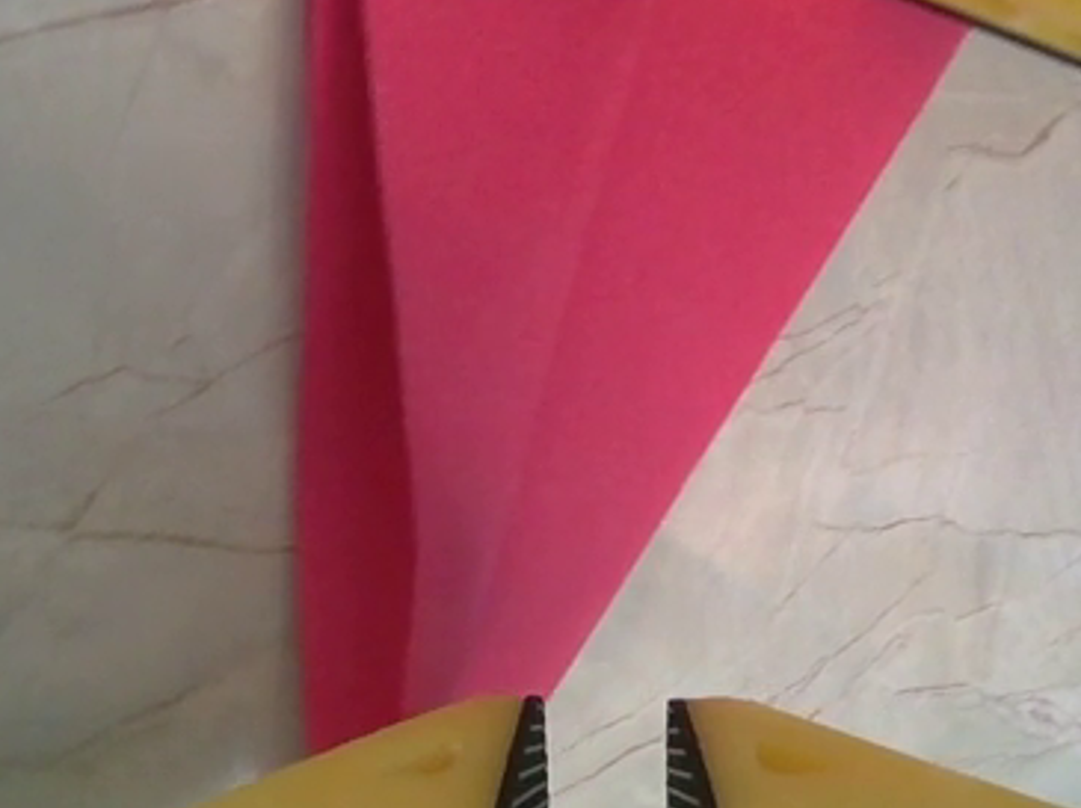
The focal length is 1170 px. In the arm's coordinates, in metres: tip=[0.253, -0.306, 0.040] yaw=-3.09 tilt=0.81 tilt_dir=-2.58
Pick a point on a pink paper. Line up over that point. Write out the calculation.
Pink paper: at (608, 116)
Spot straight below the gripper: (454, 678)
Offset right in the picture: about 0.018 m
Offset up in the picture: about 0.052 m
Picture right, in the arm's axes = (cos(yaw), sin(yaw)) = (cos(-3.09), sin(-3.09)) = (-0.999, -0.052)
Picture up, in the arm's axes = (-sin(yaw), cos(yaw)) = (0.052, -0.999)
Move = offset right * picture right + offset up * picture up = 0.018 * (-0.999, -0.052) + 0.052 * (0.052, -0.999) = (-0.015, -0.053) m
New position = tip + move = (0.253, -0.306) + (-0.015, -0.053) = (0.238, -0.359) m
Distance to move = sqrt((-0.015)^2 + (-0.053)^2) = 0.055 m
Lined up already (within 0.02 m)? 0.055 >= 0.02, so no
